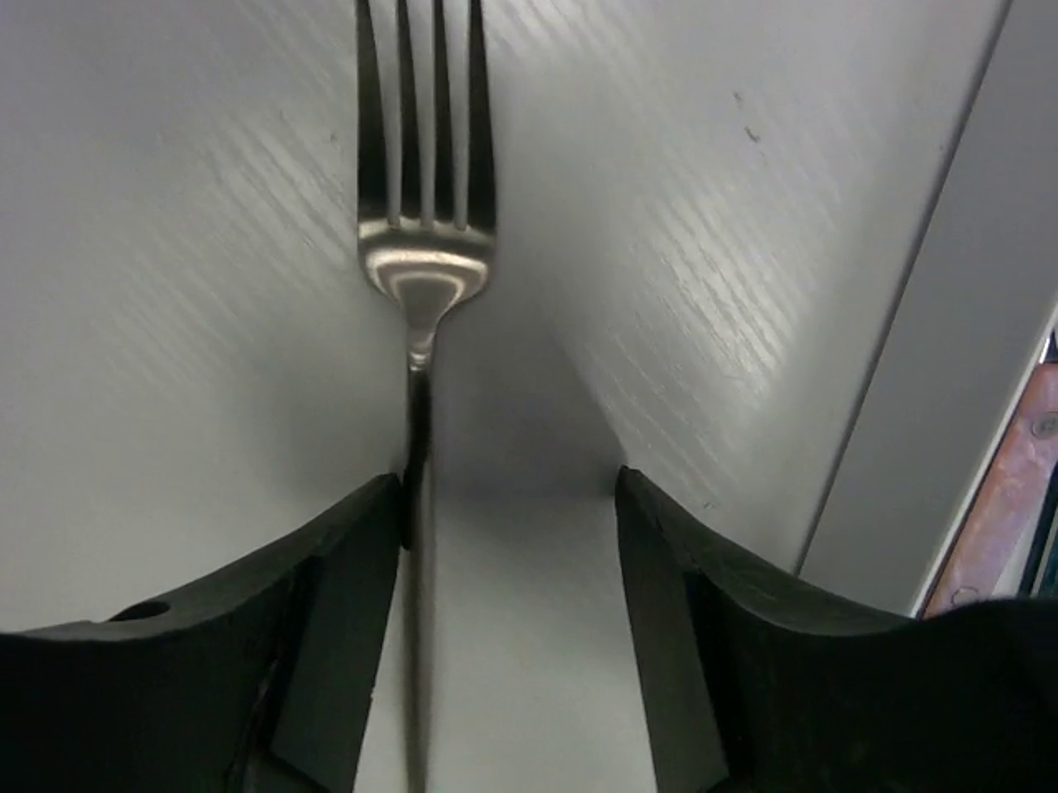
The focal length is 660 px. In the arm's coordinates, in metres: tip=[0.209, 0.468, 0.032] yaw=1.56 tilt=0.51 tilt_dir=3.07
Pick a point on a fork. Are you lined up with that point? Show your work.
Fork: pixel (425, 248)
Spot straight below the gripper: (509, 485)
Offset right in the image ≈ -0.015 m
Offset up in the image ≈ 0.054 m
Image right, in the arm's axes = (cos(yaw), sin(yaw)) = (cos(1.56), sin(1.56)) = (0.011, 1.000)
Image up, in the arm's axes = (-sin(yaw), cos(yaw)) = (-1.000, 0.011)
Move = offset right × image right + offset up × image up = -0.015 × (0.011, 1.000) + 0.054 × (-1.000, 0.011) = (-0.054, -0.014) m
Target = tip + move = (0.209, 0.468) + (-0.054, -0.014) = (0.155, 0.454) m
Length of the move = √((-0.054)² + (-0.014)²) = 0.056 m
Lined up (within 0.02 m)? 0.056 ≥ 0.02, so no
